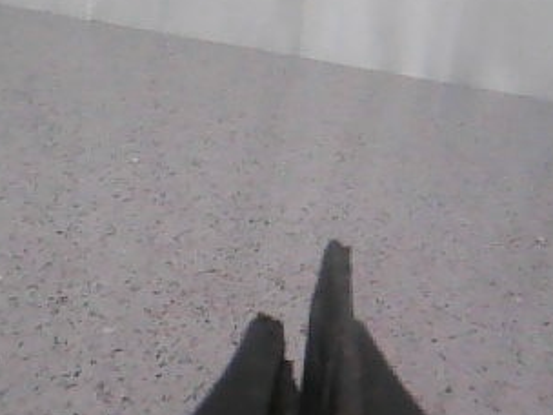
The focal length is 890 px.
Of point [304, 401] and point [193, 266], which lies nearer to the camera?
point [304, 401]
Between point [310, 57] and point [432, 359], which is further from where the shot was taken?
point [310, 57]
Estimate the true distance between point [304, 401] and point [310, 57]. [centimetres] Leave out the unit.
66.6
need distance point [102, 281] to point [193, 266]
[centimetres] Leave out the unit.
3.9
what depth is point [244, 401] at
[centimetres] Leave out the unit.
9.8
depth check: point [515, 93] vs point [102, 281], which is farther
point [515, 93]
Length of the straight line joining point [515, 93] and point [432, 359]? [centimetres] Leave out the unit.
48.6
